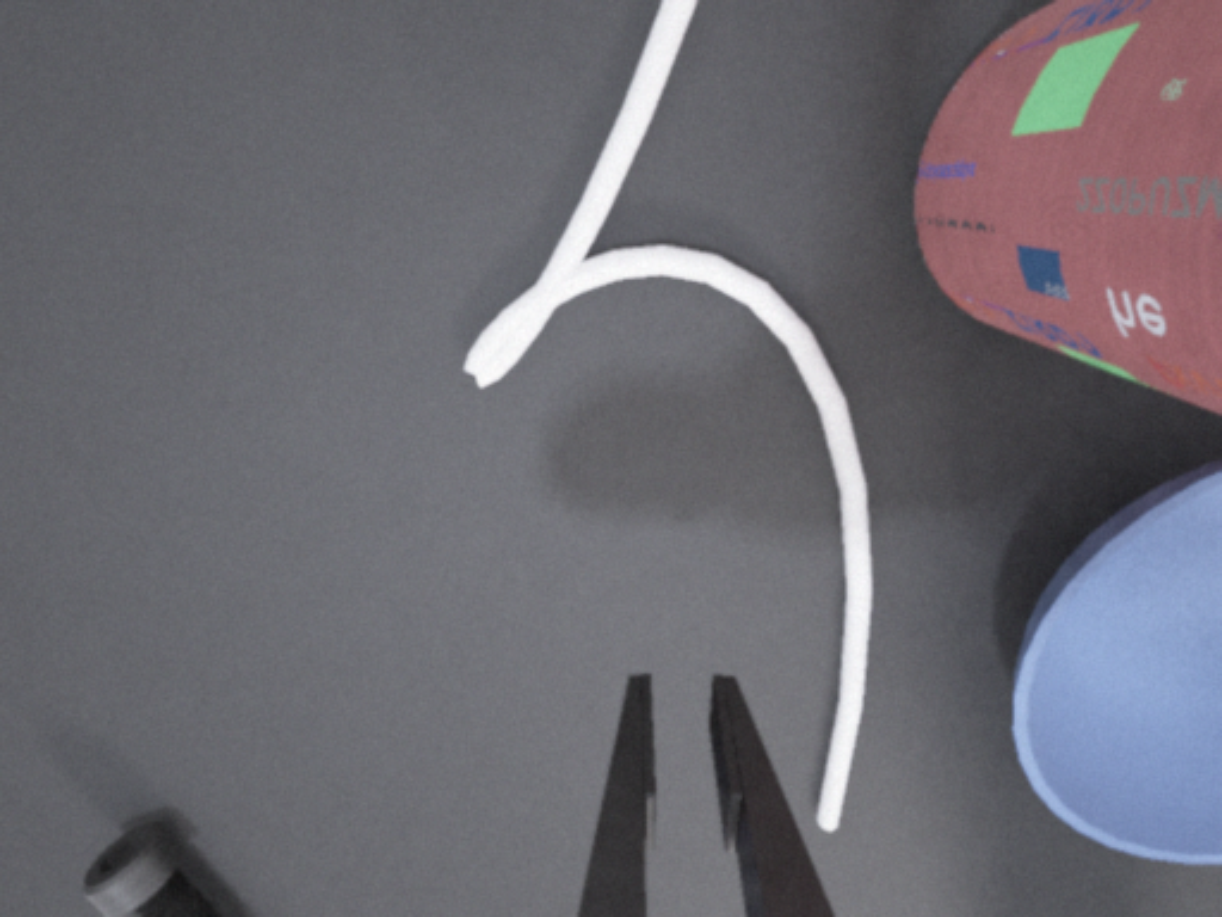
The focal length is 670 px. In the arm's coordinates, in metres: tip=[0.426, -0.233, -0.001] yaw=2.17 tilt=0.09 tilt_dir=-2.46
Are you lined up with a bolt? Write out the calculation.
Bolt: at (144, 877)
Spot straight below the gripper: (666, 548)
Offset right in the picture ≈ -0.161 m
Offset up in the picture ≈ -0.107 m
Picture right, in the arm's axes = (cos(yaw), sin(yaw)) = (cos(2.17), sin(2.17)) = (-0.564, 0.826)
Picture up, in the arm's axes = (-sin(yaw), cos(yaw)) = (-0.826, -0.564)
Move = offset right * picture right + offset up * picture up = -0.161 * (-0.564, 0.826) + (-0.107) * (-0.826, -0.564) = (0.179, -0.073) m
New position = tip + move = (0.426, -0.233) + (0.179, -0.073) = (0.605, -0.306) m
Length of the move = sqrt(0.179^2 + (-0.073)^2) = 0.193 m
Lined up (within 0.02 m)? 0.193 >= 0.02, so no
